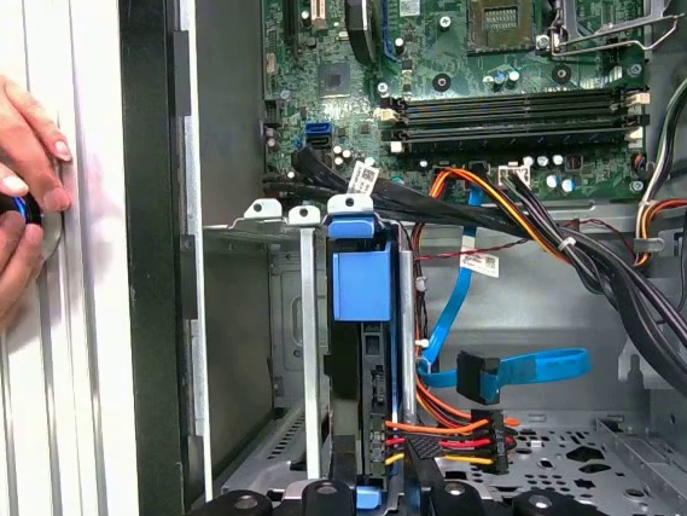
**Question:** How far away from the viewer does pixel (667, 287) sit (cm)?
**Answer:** Pixel (667, 287) sits about 25.0 cm away.

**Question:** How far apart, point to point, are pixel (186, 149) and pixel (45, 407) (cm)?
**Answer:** About 31.3 cm.

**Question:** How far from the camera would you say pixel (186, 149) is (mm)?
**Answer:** The camera is 181 mm from pixel (186, 149).

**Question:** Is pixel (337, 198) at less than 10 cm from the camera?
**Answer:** No

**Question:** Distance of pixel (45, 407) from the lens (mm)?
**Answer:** Its depth is about 380 mm.

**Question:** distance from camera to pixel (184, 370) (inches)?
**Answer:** About 7.0 in from the camera.

